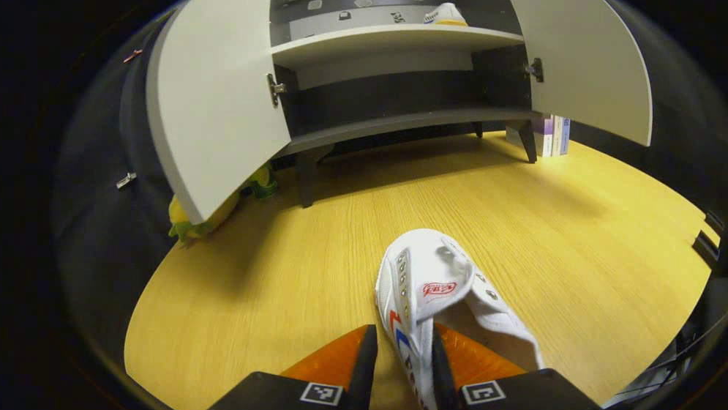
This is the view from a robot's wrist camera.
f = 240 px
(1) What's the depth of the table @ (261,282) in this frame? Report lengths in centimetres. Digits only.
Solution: 26.0
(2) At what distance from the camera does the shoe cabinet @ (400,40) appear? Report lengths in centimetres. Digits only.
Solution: 35.6
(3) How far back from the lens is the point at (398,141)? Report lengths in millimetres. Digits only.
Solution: 650
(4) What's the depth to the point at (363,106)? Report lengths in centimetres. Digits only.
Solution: 55.9
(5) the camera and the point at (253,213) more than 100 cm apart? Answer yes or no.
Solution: No
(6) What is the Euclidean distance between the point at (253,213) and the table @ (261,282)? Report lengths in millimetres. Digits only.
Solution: 228
